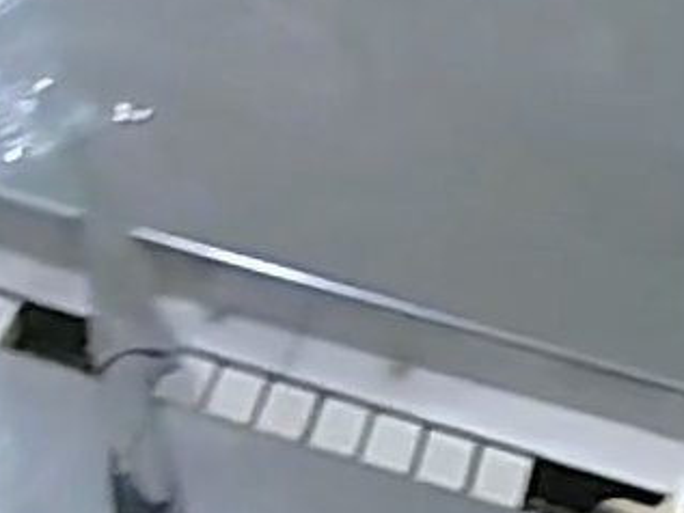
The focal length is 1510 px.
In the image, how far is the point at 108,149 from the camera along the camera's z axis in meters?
0.754

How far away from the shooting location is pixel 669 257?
1.282 meters

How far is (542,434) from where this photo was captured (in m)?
0.714

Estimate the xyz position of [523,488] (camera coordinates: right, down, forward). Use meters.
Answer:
(0.082, 0.105, 0.699)

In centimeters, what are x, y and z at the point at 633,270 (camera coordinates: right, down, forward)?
(24.5, 1.1, 128.8)

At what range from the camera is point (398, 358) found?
2.449 feet

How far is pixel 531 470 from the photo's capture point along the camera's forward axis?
702 mm

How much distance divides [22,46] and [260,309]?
0.186 metres

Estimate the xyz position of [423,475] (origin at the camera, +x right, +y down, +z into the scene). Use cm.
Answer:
(3.7, 9.9, 69.7)

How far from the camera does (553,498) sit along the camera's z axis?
704 mm

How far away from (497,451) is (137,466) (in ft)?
0.579

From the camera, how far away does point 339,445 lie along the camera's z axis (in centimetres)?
70.7

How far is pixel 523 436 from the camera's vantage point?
2.332 ft

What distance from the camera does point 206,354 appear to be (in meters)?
0.727
